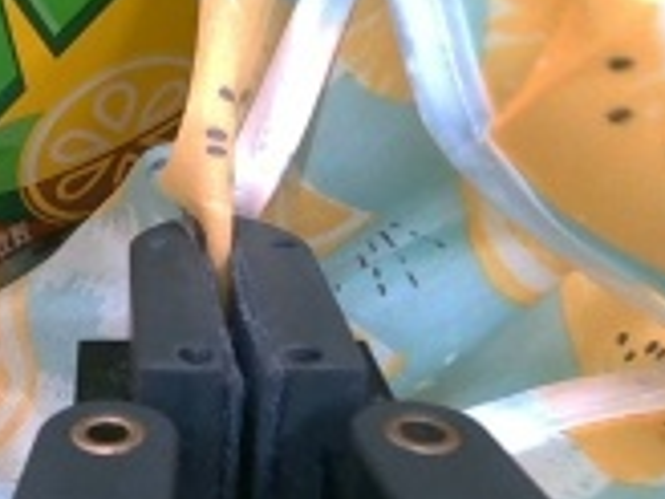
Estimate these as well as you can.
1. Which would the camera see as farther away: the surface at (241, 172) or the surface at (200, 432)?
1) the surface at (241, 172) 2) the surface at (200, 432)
1
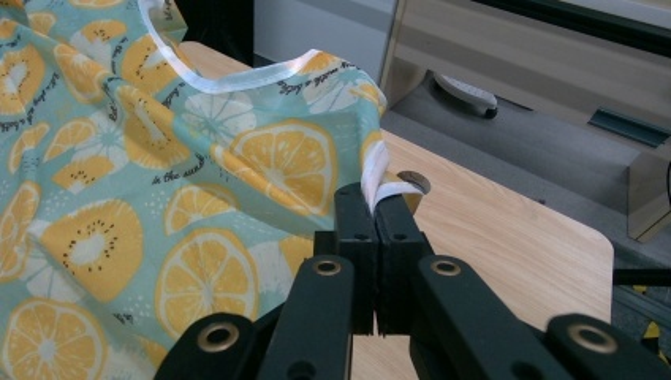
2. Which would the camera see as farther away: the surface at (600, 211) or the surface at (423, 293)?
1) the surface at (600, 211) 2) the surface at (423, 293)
1
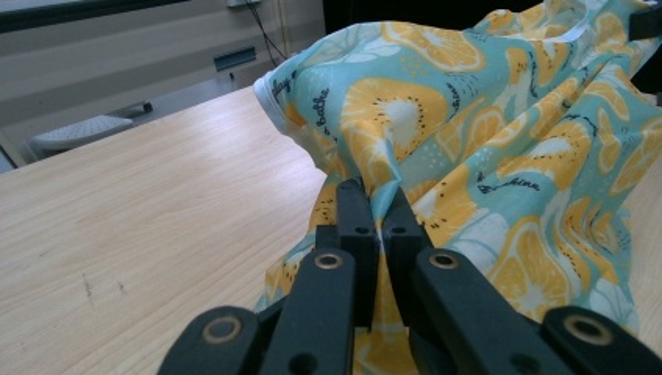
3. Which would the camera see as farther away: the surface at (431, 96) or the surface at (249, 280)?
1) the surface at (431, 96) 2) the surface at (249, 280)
2
